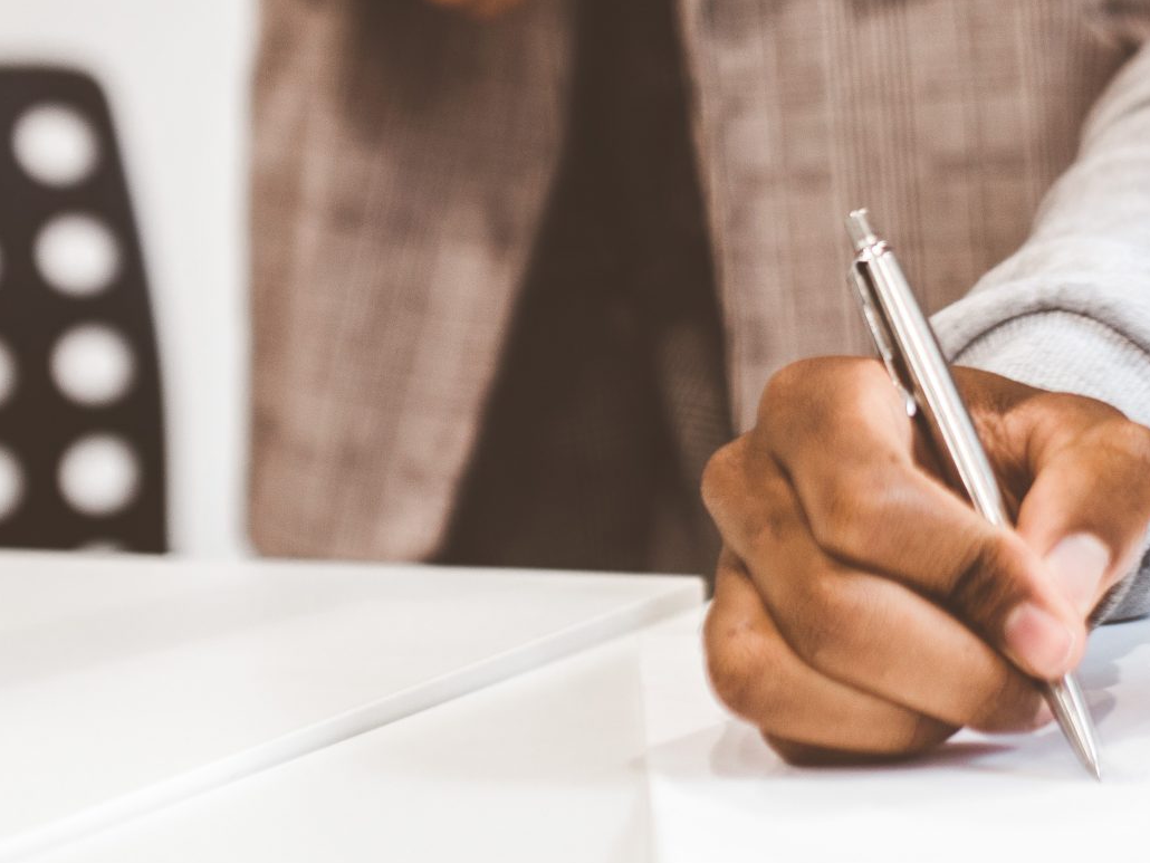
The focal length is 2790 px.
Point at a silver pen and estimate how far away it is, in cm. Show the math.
Position in the image: (944, 424)
Endpoints: (853, 212), (1099, 778)
Size in pixels = sqrt((1099 - 853)^2 + (778 - 212)^2) = 617 px
Real size: about 14.5 cm
Depth = focal length * real size / size in pixels = 2790 * 14.5 / 617 = 65.6 cm
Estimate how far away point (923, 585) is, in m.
0.633
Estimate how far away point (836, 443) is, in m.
0.655
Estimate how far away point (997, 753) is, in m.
0.643
